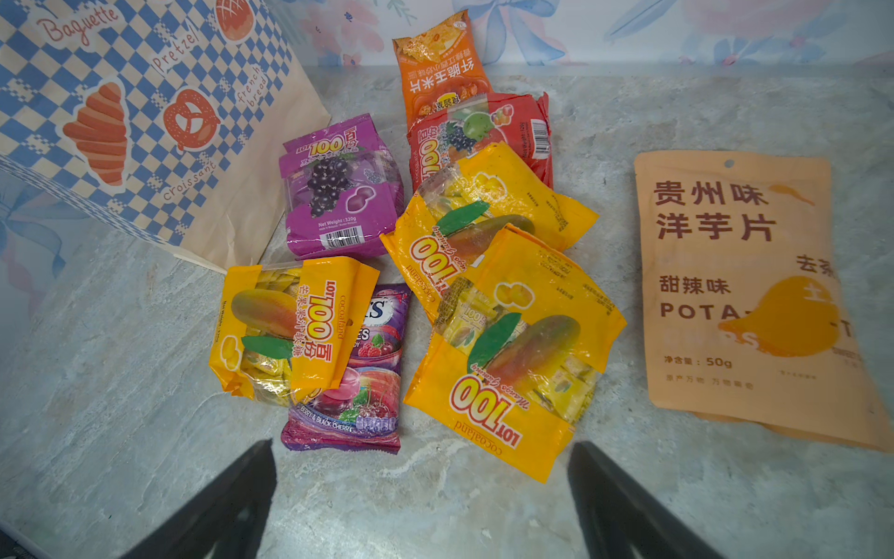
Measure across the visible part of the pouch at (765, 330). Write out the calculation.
True size ≈ 26.1 cm
Endpoints: (755, 153), (771, 430)
Size in the image = √((771 - 755)² + (430 - 153)²) = 277 px
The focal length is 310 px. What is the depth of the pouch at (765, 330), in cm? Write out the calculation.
Depth = focal length × true size / size in the image = 310 × 26.1 / 277 = 29.2 cm
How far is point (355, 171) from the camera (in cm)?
38.0
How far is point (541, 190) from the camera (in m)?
0.31
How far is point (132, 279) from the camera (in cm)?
48.0
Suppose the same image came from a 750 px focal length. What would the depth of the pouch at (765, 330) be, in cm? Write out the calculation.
Depth = focal length × true size / size in the image = 750 × 26.1 / 277 = 70.7 cm
